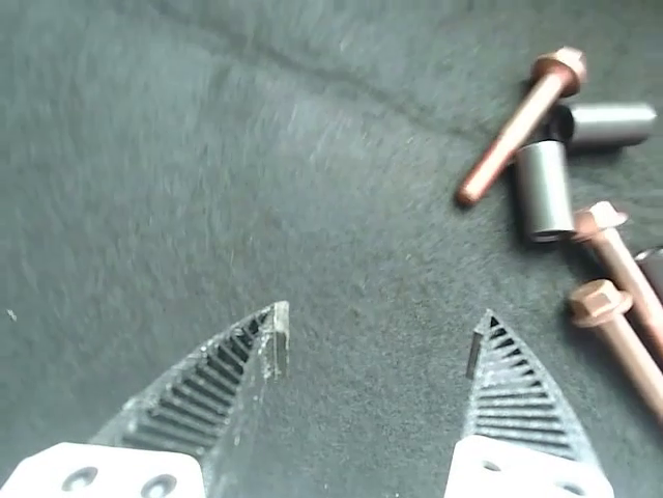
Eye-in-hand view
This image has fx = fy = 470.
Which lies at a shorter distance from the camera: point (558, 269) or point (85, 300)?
point (85, 300)
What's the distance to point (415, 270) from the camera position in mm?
163
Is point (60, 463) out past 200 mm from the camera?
no
